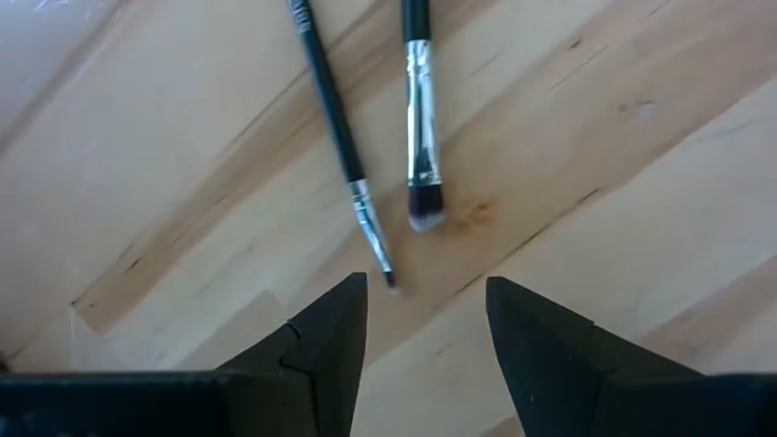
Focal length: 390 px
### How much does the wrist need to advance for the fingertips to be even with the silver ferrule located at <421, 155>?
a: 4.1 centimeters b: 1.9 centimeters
b

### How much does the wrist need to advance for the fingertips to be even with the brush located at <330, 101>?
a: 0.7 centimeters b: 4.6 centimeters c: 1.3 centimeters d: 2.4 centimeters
d

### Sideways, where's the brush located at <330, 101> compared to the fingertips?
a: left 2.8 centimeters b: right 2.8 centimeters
a

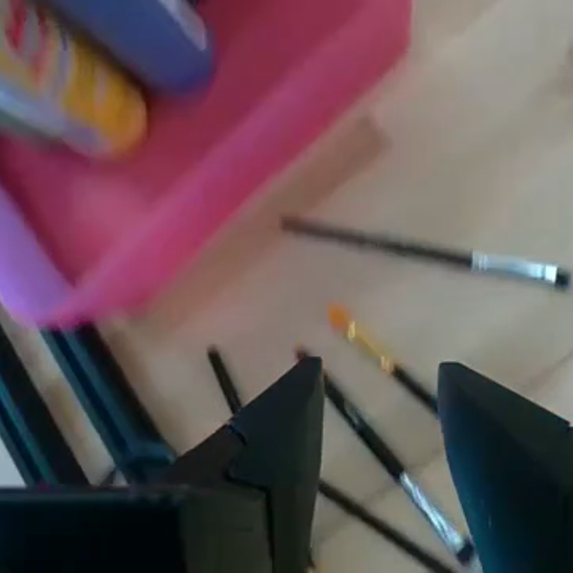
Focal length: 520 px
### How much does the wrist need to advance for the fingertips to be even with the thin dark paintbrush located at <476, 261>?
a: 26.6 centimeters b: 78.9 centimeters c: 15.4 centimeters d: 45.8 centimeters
c

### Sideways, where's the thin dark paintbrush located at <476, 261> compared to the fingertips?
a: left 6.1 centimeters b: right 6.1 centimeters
b

